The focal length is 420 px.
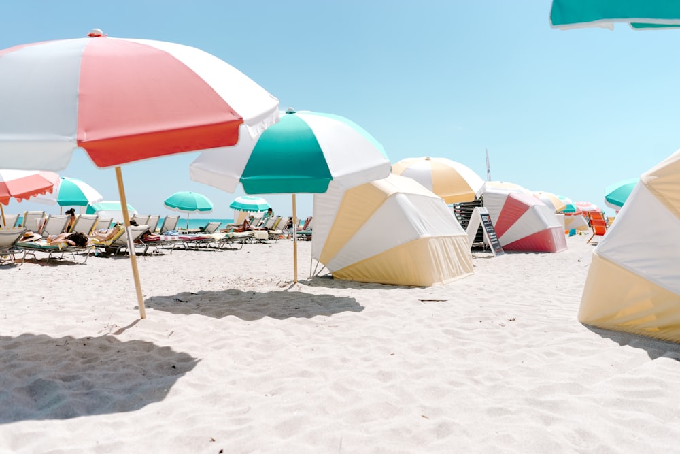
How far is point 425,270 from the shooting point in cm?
641

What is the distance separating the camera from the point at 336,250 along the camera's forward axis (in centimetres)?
703

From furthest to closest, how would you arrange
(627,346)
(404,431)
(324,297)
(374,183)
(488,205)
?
(488,205), (374,183), (324,297), (627,346), (404,431)

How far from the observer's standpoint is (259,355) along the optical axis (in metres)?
3.36

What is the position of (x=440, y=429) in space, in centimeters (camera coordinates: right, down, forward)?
(53, 105, 217)

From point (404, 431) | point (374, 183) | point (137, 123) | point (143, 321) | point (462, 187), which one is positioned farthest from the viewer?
point (462, 187)

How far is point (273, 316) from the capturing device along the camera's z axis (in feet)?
14.9

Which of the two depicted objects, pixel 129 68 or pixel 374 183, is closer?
pixel 129 68

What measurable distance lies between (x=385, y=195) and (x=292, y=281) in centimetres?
210

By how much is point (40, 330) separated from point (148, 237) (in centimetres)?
821

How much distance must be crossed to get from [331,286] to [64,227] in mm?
9937

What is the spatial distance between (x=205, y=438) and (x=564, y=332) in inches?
128

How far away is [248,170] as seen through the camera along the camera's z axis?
4.99 metres

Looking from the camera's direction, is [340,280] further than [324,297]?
Yes

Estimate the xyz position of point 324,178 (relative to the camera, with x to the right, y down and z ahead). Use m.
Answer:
(-0.18, -0.55, 4.77)

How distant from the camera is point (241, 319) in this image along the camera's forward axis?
14.4ft

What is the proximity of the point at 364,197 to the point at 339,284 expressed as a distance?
4.86ft

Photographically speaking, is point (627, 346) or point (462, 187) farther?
point (462, 187)

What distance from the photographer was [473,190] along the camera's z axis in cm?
1055

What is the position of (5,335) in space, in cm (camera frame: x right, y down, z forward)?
(-294, 96, 366)

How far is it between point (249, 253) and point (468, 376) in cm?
1029

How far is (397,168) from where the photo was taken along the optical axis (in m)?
11.9

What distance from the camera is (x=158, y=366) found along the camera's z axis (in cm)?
315
